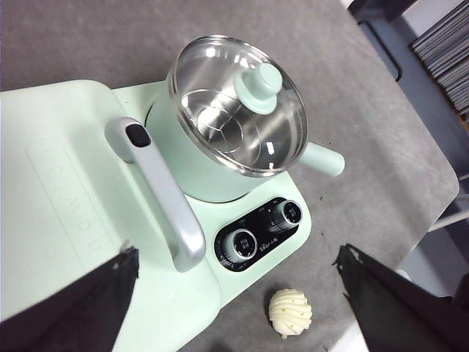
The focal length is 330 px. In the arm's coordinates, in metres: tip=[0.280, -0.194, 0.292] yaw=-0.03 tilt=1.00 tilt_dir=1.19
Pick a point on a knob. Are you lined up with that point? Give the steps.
Knob: pixel (239, 243)
Going straight down, the gripper lands at: (134, 323)
Error right in the image ≈ 0.097 m
Error up in the image ≈ 0.083 m
Image right, in the arm's axes = (cos(yaw), sin(yaw)) = (cos(-0.03), sin(-0.03)) = (1.000, -0.030)
Image up, in the arm's axes = (-sin(yaw), cos(yaw)) = (0.030, 1.000)
Move = error right · image right + error up · image up = 0.097 · (1.000, -0.030) + 0.083 · (0.030, 1.000) = (0.099, 0.080) m
Target = tip + move = (0.280, -0.194) + (0.099, 0.080) = (0.379, -0.114) m
Distance to move = √(0.099² + 0.080²) = 0.127 m
Lined up (within 0.02 m)? 0.127 ≥ 0.02, so no
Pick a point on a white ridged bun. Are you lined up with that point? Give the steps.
White ridged bun: pixel (290, 313)
Going straight down, the gripper lands at: (134, 323)
Error right in the image ≈ 0.192 m
Error up in the image ≈ 0.030 m
Image right, in the arm's axes = (cos(yaw), sin(yaw)) = (cos(-0.03), sin(-0.03)) = (1.000, -0.030)
Image up, in the arm's axes = (-sin(yaw), cos(yaw)) = (0.030, 1.000)
Move = error right · image right + error up · image up = 0.192 · (1.000, -0.030) + 0.030 · (0.030, 1.000) = (0.193, 0.024) m
Target = tip + move = (0.280, -0.194) + (0.193, 0.024) = (0.473, -0.170) m
Distance to move = √(0.193² + 0.024²) = 0.194 m
Lined up (within 0.02 m)? 0.194 ≥ 0.02, so no
